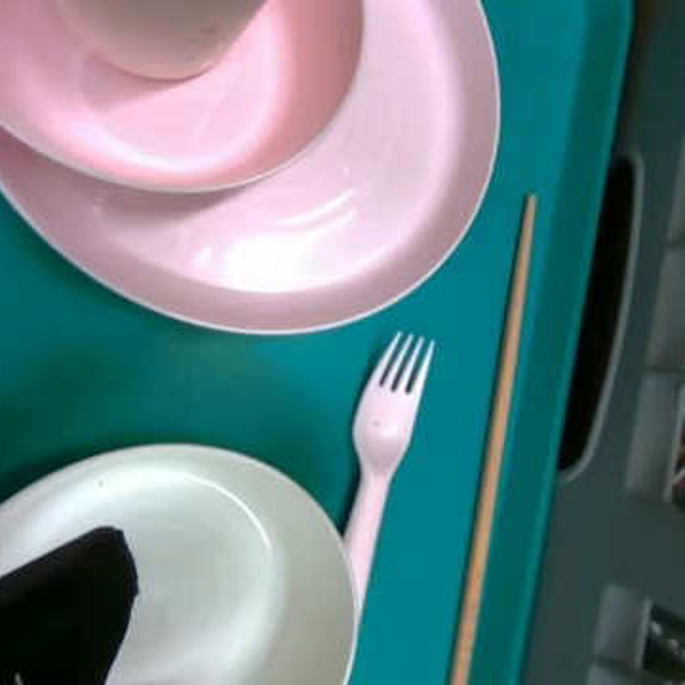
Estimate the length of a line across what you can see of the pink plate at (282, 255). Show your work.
Actual size: about 16.6 cm
Edges: (39, 232), (496, 131)
Size in the image = sqrt((496 - 39)^2 + (232 - 131)^2) = 468 px
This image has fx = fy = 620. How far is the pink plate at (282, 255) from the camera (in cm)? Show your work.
Depth = focal length * actual size / size in the image = 620 * 16.6 / 468 = 22.0 cm
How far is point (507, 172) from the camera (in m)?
0.280
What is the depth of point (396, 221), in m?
0.244
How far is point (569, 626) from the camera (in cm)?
25.4
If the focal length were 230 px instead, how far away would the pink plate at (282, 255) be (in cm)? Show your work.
Depth = focal length * actual size / size in the image = 230 * 16.6 / 468 = 8.2 cm
